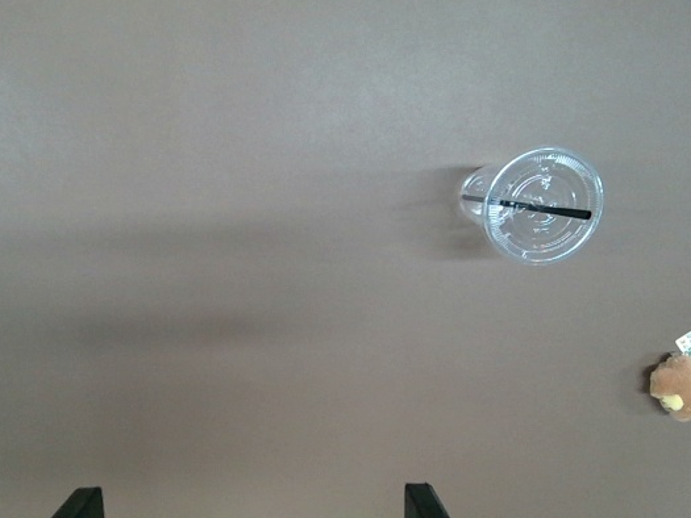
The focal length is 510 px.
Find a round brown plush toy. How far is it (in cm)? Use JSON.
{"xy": [678, 379], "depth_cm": 58.2}
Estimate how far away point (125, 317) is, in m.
0.613
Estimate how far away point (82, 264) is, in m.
0.597
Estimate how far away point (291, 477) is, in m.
0.667
